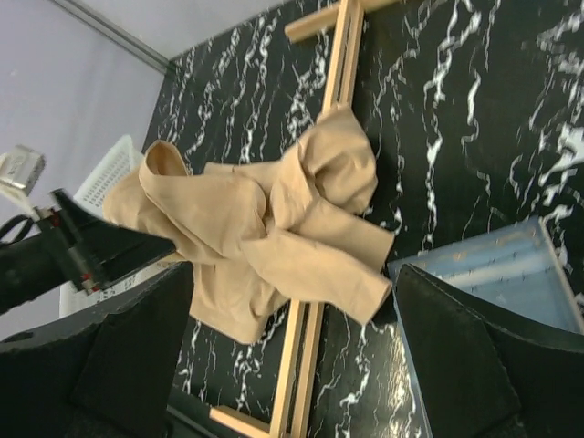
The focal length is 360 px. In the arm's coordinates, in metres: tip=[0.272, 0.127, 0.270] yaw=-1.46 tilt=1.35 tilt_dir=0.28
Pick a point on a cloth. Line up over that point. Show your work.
Cloth: pixel (270, 234)
Where the gripper would land: (461, 330)
Error right in the picture ~ -0.166 m
Error up in the picture ~ 0.113 m
Picture right, in the arm's axes = (cos(yaw), sin(yaw)) = (cos(-1.46), sin(-1.46)) = (0.111, -0.994)
Picture up, in the arm's axes = (-sin(yaw), cos(yaw)) = (0.994, 0.111)
Move = error right * picture right + error up * picture up = -0.166 * (0.111, -0.994) + 0.113 * (0.994, 0.111) = (0.094, 0.178) m
Goal = tip + move = (0.272, 0.127) + (0.094, 0.178) = (0.366, 0.305) m
Length of the move = sqrt(0.094**2 + 0.178**2) = 0.201 m
Lined up to begin with (within 0.02 m)? 0.201 >= 0.02, so no
